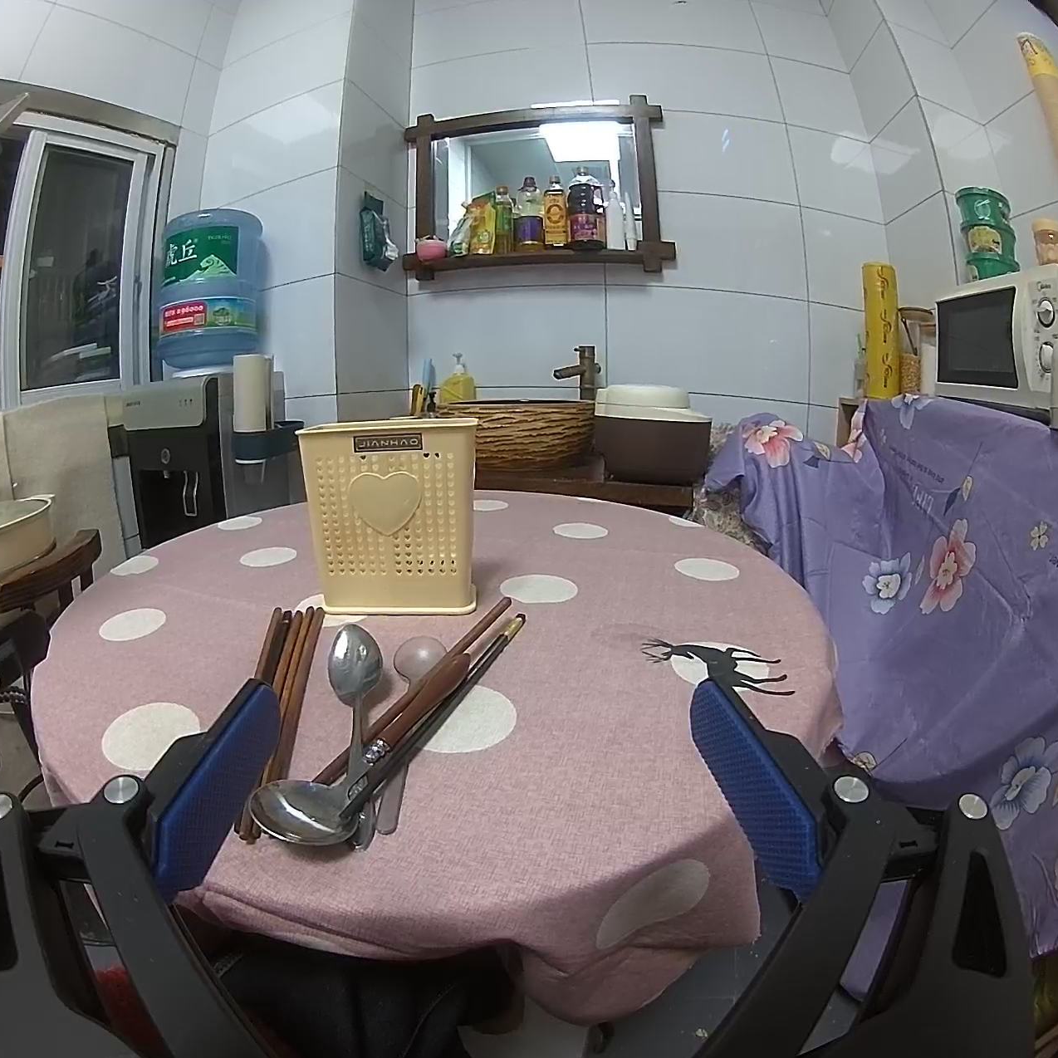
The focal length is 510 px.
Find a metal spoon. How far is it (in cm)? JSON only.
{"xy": [300, 811], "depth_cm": 18.3}
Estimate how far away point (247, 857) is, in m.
0.17
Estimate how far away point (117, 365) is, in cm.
101.6
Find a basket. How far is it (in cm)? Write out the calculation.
Location: (392, 537)
Opposite edges: (309, 515), (472, 515)
Size in pixels = 472 - 309 = 163 px
True size ~ 13.1 cm
Depth = focal length * true size / size in pixels = 510 * 13.1 / 163 = 41.0 cm
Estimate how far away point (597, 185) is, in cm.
110.3
